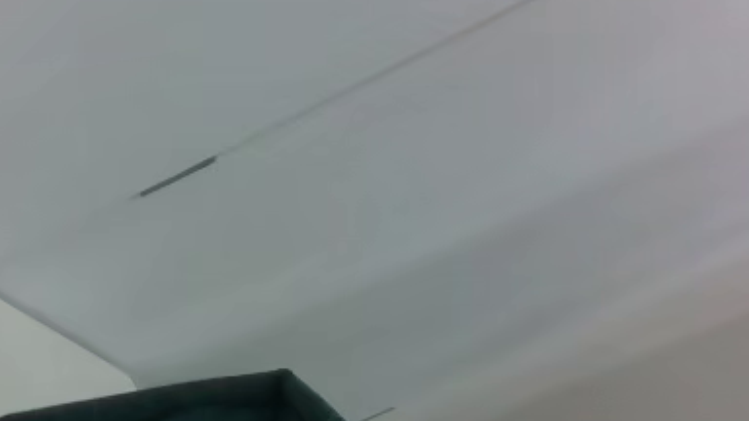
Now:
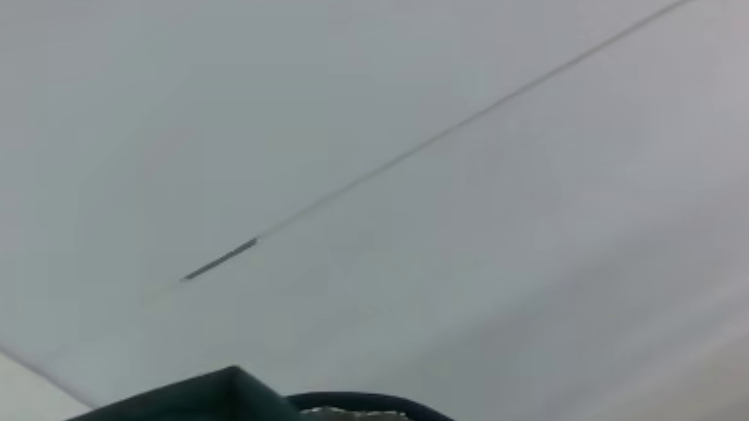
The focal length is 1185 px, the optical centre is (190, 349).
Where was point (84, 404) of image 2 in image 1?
[34, 319]
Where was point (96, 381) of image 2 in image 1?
[40, 294]
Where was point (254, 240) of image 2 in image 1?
[212, 159]
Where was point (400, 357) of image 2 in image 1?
[363, 280]
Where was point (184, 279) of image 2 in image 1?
[135, 196]
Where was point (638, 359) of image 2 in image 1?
[606, 289]
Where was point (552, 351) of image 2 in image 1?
[520, 279]
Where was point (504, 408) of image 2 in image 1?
[466, 332]
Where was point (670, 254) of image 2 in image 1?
[648, 188]
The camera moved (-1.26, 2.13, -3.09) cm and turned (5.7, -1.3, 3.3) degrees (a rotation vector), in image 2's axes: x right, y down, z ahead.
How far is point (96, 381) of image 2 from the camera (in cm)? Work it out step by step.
Match in image 1: (40, 294)
Lens distortion: small
Without the rotation = (40, 294) rotated by (-5.7, 1.3, -3.3) degrees = (68, 420)
Disparity in y = 420 − 381 = 39 px
Pixels from centre = 420 − 349 = 71 px
Depth = (focal length × move down − pixels from centre × move ahead) / disparity = (1185 × 2.13 − 71 × (-3.09)) / 39 = (2524.05 − (-219.39)) / 39 = 2743.44 / 39 = 70.3 cm
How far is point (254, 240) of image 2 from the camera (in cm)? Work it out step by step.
Match in image 1: (212, 159)
Lens distortion: small
Without the rotation = (212, 159) rotated by (-5.7, 1.3, -3.3) degrees = (231, 277)
Disparity in y = 277 − 240 = 37 px
Pixels from centre = 277 − 349 = -72 px
Depth = (focal length × move down − pixels from centre × move ahead) / disparity = (1185 × 2.13 − (-72) × (-3.09)) / 37 = (2524.05 − 222.48) / 37 = 2301.57 / 37 = 62.2 cm
